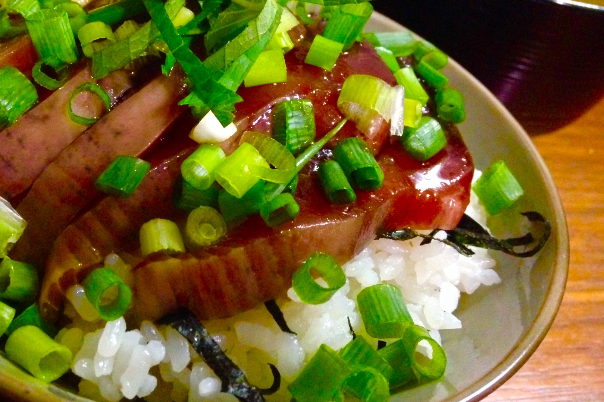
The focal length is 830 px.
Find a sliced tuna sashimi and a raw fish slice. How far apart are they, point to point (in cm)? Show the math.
Sliced tuna sashimi: at (252, 116), depth ≈ 16.6 cm
Raw fish slice: at (26, 145), depth ≈ 16.4 cm
Offset across the image ≈ 4.5 cm
Depth offset = 16.6 - 16.4 = 0.2 cm
Total distance = √(offset across the image² + depth offset²) = √(4.5² + 0.2²) = 4.5 cm
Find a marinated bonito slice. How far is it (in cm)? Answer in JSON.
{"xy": [297, 239], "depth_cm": 15.7}
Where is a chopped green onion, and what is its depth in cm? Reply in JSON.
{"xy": [319, 380], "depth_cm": 15.0}
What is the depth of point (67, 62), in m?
0.173
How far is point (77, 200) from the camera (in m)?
0.164
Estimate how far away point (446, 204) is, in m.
0.178
